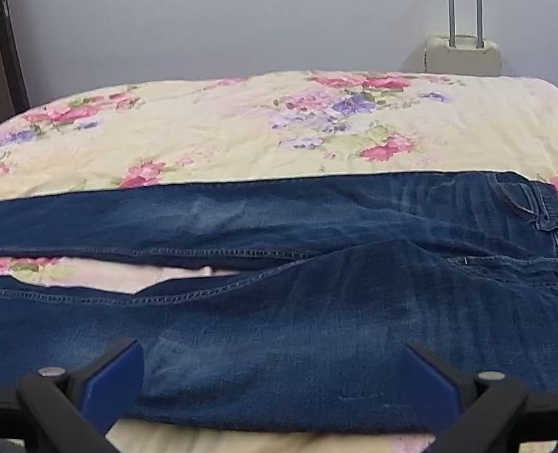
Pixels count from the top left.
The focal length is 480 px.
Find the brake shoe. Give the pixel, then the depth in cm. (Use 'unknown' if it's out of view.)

unknown

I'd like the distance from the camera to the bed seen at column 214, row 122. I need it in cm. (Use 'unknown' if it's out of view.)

102.6 cm.

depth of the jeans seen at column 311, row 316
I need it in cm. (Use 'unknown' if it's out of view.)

47.0 cm.

